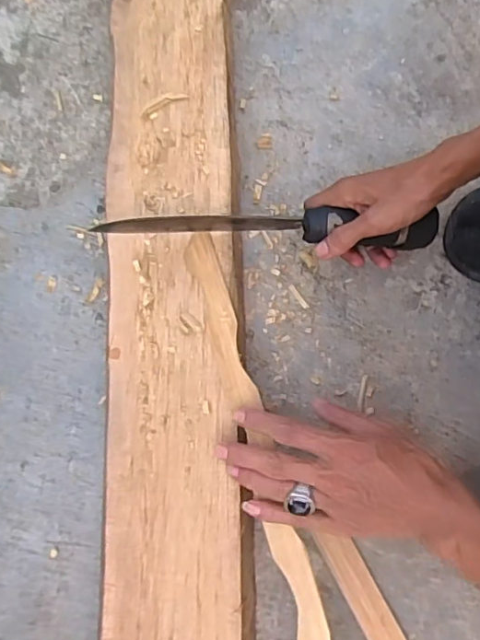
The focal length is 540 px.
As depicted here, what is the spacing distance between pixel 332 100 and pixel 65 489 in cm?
46.8

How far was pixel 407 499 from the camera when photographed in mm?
409

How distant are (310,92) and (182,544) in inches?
17.90

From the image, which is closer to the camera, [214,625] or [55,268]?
[214,625]

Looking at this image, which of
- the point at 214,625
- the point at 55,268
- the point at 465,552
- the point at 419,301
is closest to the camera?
the point at 465,552

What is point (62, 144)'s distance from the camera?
60.4cm

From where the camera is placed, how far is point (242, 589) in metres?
0.468

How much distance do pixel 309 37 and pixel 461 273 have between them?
314 millimetres

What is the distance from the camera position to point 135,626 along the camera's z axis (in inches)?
18.68

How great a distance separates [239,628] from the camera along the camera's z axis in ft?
1.515

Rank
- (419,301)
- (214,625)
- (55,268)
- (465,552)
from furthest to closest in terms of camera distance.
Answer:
(55,268), (419,301), (214,625), (465,552)

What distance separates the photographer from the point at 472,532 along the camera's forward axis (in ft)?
1.237

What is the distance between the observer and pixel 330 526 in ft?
1.437

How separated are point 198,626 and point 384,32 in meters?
0.598

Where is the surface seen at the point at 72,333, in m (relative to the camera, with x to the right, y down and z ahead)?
(-0.162, 0.010, 0.572)

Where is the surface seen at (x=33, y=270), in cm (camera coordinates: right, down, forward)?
(-20.7, -5.5, 58.8)

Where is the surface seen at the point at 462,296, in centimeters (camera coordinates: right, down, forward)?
(21.9, -2.4, 51.0)

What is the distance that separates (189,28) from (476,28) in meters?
0.316

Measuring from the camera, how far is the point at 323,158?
0.552 m

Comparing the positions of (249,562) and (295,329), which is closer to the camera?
(249,562)

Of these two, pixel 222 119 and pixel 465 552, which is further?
pixel 222 119

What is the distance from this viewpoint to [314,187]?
0.550m

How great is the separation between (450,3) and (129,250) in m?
0.447
